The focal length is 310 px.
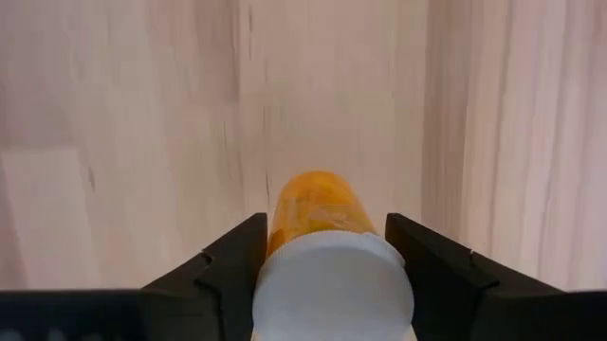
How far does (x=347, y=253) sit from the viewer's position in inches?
2.78

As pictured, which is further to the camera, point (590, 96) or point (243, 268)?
point (590, 96)

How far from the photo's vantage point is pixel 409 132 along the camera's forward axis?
19.0 centimetres

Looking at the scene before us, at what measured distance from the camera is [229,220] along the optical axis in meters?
0.190

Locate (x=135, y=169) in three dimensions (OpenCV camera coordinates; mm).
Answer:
(-98, -2, 180)

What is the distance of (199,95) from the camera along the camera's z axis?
0.576 feet

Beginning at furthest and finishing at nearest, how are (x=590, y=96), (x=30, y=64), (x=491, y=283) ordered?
(x=590, y=96) > (x=30, y=64) > (x=491, y=283)

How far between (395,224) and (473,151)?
0.425 feet

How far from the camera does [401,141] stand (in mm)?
191

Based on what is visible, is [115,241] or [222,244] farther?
[115,241]

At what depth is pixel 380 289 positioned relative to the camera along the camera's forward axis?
0.234 ft

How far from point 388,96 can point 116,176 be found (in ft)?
0.553

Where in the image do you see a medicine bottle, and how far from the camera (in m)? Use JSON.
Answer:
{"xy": [322, 248], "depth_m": 0.070}

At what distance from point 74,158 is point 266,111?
0.376ft

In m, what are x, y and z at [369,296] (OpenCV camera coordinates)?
(0.016, 0.029, 0.071)

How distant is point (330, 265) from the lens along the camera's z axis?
0.231ft

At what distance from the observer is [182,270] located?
6.5 cm

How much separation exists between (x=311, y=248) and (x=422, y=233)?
0.037 meters
